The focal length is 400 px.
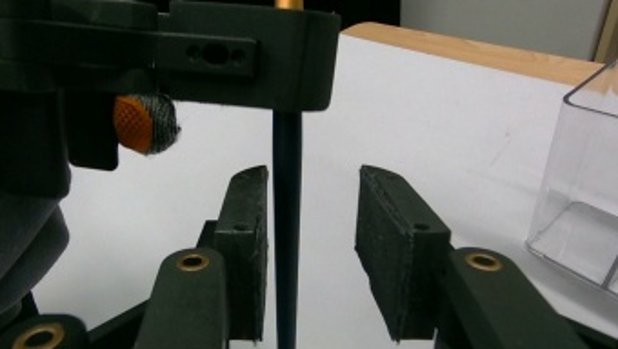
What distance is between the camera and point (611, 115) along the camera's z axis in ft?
0.562

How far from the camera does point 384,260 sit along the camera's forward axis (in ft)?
0.345

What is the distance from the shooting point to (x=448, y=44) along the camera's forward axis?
0.535 metres

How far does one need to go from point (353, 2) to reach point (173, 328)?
1.577m

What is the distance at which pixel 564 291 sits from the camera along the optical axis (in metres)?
0.222

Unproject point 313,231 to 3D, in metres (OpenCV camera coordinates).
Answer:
(0.003, 0.041, 0.283)

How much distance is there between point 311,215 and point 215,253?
0.213 metres

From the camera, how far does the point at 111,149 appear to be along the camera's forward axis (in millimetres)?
121

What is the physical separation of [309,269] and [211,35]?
0.203m

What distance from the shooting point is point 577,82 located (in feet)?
1.342

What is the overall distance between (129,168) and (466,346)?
0.374 meters

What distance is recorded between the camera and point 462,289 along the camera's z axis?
0.079m

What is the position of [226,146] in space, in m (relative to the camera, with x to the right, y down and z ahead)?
(-0.084, -0.028, 0.392)

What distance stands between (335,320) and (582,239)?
13.6cm

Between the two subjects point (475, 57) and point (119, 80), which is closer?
point (119, 80)

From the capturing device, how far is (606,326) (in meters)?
0.205

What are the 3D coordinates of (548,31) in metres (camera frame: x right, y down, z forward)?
(0.762, -0.457, 1.318)

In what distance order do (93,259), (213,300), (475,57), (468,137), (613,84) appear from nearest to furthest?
(213,300) < (613,84) < (93,259) < (468,137) < (475,57)

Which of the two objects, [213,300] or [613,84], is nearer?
[213,300]

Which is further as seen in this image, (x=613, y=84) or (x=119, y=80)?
(x=613, y=84)

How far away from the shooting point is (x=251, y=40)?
72mm

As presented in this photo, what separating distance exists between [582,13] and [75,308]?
1484mm

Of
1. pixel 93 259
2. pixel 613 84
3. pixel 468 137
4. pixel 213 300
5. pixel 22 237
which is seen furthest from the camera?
pixel 468 137
